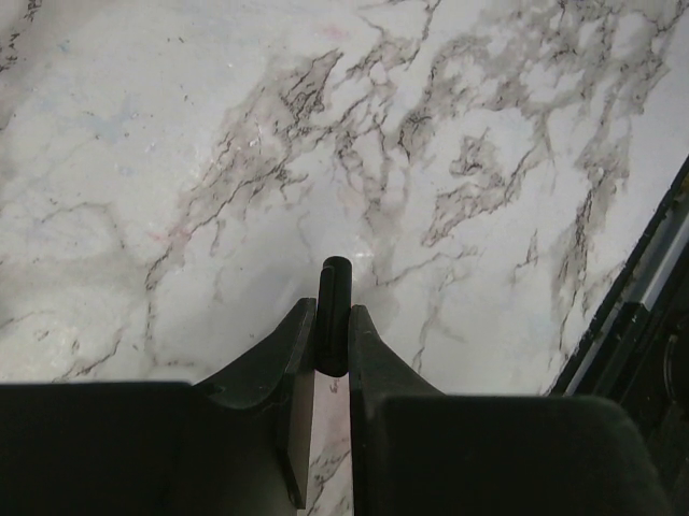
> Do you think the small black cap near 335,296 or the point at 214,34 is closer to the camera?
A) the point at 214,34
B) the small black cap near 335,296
B
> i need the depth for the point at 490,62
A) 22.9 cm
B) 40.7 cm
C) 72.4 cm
A
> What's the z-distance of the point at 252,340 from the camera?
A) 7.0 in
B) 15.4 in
A
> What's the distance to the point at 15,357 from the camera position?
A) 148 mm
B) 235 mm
A
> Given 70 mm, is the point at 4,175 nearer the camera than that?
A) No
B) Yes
A
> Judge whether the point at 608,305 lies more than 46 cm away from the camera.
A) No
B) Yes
A
